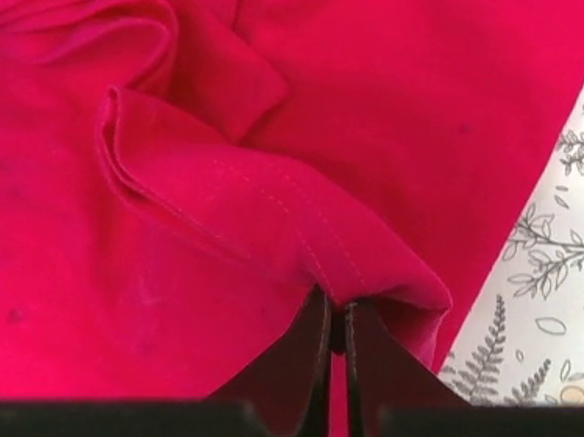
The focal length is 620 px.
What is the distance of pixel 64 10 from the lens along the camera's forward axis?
0.20m

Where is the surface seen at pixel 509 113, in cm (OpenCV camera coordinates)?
(7.0, -3.4, 19.2)

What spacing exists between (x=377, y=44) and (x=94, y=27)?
0.09 m

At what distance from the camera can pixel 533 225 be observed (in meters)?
0.20

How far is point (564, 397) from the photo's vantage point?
20.6 cm

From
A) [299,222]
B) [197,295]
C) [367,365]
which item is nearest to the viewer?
[367,365]

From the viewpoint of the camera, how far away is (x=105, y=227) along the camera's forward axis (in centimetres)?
22.2

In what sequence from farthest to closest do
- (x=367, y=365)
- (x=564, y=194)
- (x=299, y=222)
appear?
(x=564, y=194) > (x=299, y=222) > (x=367, y=365)

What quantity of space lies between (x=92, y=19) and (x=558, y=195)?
0.16 m

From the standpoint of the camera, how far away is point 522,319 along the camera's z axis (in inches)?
8.10

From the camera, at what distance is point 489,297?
20.7 cm

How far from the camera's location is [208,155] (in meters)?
0.15

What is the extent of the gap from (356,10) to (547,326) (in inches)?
4.90

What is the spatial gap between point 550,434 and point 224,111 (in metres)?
0.18

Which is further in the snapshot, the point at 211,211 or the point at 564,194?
the point at 564,194

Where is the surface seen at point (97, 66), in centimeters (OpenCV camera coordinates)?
(-6.4, -5.0, 20.8)

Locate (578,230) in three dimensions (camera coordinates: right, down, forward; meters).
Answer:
(0.095, 0.004, 0.197)

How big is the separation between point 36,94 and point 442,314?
154 millimetres

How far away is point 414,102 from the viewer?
198 mm

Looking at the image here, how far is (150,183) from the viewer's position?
151 mm

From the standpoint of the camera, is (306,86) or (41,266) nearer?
(306,86)

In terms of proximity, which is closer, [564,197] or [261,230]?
[261,230]
